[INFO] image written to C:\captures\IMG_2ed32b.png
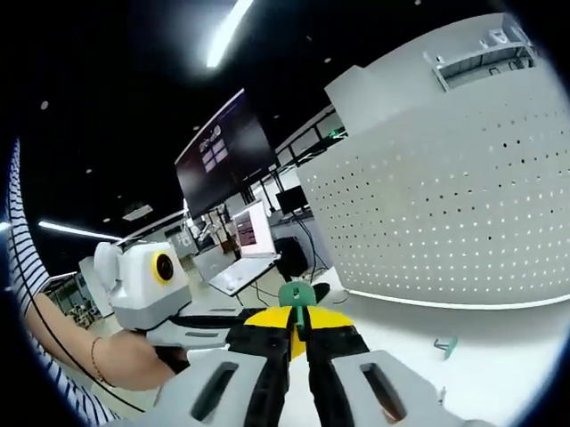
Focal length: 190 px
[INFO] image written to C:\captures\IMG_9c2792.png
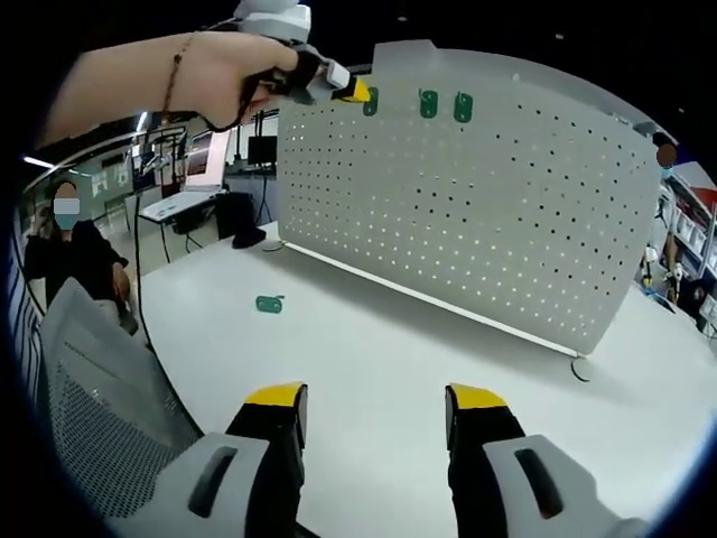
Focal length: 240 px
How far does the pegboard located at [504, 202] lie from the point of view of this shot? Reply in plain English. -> About 27.3 centimeters.
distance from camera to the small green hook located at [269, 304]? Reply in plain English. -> Close to 33.3 centimeters.
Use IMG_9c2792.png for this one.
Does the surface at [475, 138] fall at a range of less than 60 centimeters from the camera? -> Yep.
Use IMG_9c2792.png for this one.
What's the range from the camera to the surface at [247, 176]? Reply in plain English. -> About 229.9 centimeters.
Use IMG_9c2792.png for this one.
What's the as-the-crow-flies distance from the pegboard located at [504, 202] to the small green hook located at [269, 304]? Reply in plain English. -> Around 36.8 centimeters, point to point.
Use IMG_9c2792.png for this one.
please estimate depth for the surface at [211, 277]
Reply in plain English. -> About 40.4 centimeters from the camera.
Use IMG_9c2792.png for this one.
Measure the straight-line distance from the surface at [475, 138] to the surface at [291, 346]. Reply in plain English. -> The distance is about 36.8 centimeters.
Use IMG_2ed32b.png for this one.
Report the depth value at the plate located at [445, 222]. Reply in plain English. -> Somewhere near 23.0 centimeters.
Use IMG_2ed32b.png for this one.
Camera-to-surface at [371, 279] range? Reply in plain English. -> It's 41.2 centimeters away.
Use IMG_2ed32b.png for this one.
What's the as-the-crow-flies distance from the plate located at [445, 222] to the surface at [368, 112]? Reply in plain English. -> It comes to 280.4 centimeters.
